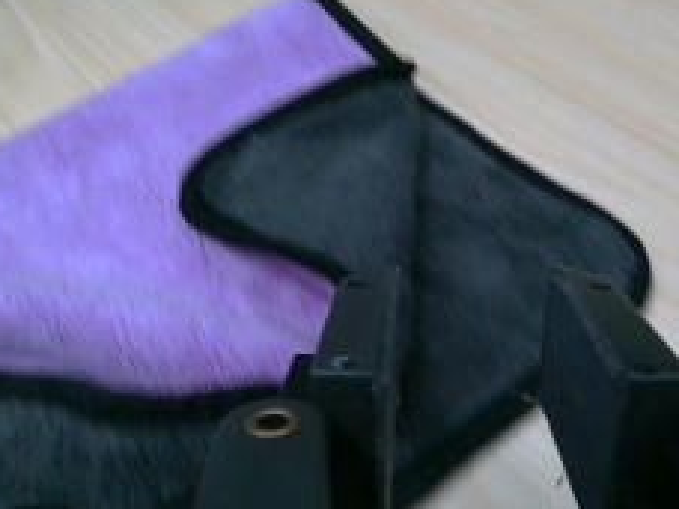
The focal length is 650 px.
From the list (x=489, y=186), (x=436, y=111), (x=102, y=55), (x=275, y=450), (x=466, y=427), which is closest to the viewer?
(x=275, y=450)

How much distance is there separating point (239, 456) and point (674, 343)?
16.5cm

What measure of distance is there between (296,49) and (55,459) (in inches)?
6.94

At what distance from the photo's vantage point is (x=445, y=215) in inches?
8.71

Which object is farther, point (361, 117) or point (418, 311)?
point (361, 117)

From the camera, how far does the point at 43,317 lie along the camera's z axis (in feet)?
0.667

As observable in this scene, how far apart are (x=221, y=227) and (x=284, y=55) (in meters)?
0.094

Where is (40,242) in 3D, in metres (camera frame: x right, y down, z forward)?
(-0.096, -0.004, 0.221)

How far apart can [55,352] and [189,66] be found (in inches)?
5.04

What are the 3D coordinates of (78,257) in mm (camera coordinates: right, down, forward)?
(-82, 1, 216)

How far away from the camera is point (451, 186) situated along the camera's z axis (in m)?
0.231

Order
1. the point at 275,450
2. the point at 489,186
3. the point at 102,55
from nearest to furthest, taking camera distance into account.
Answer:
the point at 275,450 → the point at 489,186 → the point at 102,55

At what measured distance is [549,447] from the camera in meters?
0.171

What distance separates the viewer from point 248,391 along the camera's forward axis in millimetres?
181

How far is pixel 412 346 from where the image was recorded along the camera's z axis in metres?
0.190

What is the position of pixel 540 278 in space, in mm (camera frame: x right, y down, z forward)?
(64, 8, 201)

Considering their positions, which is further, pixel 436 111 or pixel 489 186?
pixel 436 111

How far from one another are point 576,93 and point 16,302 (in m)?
0.221

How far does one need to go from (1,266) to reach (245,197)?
0.079m

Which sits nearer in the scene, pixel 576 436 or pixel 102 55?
pixel 576 436

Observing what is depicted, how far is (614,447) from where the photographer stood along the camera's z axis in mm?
72

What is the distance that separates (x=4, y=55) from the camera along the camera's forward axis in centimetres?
31.1

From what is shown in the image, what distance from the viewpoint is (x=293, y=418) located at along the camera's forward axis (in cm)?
7.3
